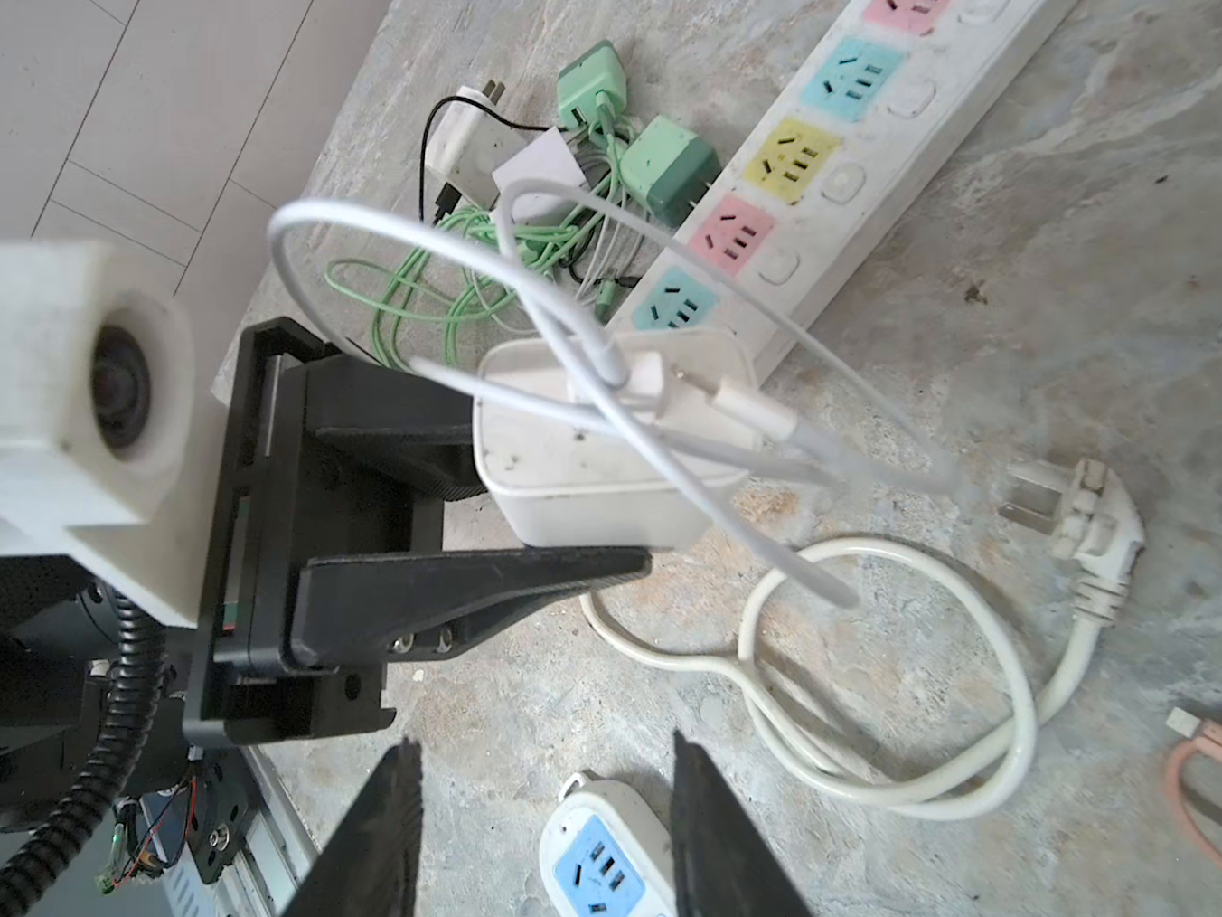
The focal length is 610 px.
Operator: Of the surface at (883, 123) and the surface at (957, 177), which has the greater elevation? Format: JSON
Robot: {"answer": "surface at (883, 123)"}
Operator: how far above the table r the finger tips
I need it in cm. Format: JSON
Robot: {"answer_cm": 20.7}
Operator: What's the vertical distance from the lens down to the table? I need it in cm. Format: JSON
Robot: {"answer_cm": 29.3}
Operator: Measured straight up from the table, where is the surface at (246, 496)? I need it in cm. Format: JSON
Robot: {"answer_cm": 21.2}
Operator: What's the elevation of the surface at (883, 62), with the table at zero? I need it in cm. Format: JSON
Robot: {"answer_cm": 3.0}
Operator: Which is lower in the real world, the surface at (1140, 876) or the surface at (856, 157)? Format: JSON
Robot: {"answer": "surface at (1140, 876)"}
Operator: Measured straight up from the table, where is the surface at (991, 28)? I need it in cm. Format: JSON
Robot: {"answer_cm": 3.0}
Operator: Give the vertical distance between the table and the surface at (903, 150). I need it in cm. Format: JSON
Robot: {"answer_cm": 3.0}
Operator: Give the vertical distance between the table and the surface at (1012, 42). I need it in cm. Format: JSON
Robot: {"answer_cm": 2.7}
